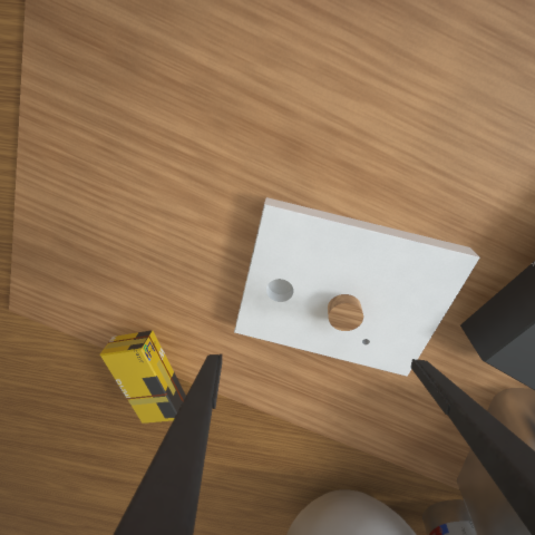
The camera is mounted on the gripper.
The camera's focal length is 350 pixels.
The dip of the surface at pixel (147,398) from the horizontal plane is 0°.
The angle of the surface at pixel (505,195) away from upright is 90°.
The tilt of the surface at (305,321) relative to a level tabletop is 0°.
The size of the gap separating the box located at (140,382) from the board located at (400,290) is 5.6 cm.
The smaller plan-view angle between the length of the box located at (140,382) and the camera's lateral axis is 75°.
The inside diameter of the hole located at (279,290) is 1.4 cm.
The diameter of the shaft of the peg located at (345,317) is 1.7 cm.
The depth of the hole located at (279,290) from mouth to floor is 0.8 cm.
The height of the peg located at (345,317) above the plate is 0.8 cm.
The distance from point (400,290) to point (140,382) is 16.4 cm.
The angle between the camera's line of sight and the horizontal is 61°.
